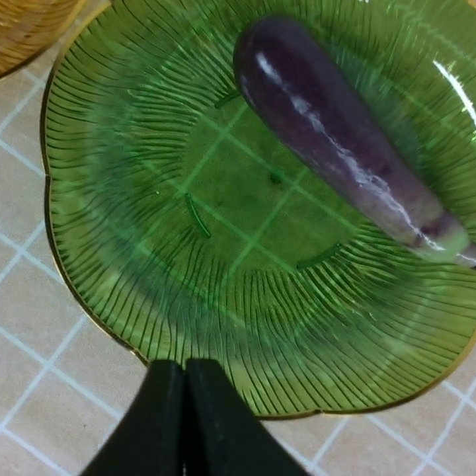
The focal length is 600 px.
Q1. Say the depth of the purple eggplant. Give it in inches. Reply in plain English.
A1. 11 in from the camera.

Q2. Next: overall length of the purple eggplant. Give it in inches. Reply in plain English.
A2. 6 in end to end.

